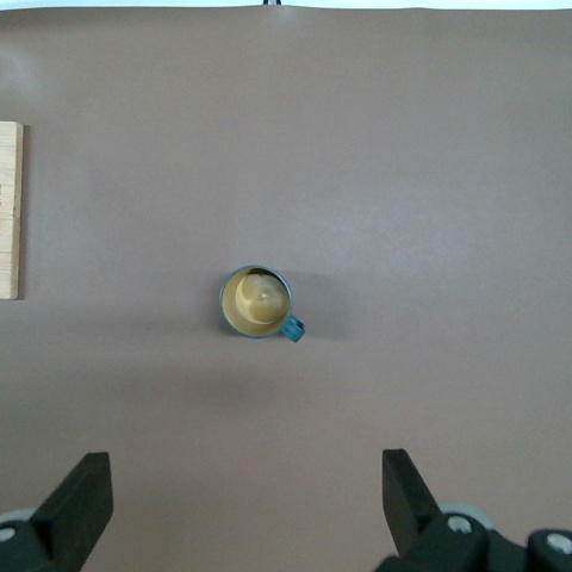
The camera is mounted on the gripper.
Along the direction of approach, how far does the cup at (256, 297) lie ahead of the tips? Approximately 449 mm.
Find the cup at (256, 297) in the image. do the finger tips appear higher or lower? Lower.
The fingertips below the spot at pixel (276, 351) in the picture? Yes.
